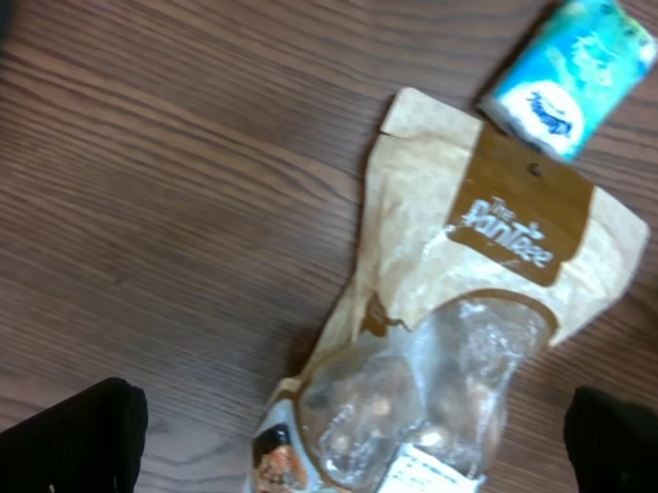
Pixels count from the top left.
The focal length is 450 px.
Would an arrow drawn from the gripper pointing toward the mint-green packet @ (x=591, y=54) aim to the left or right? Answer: right
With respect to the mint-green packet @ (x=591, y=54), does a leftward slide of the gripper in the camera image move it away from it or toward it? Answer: away from it
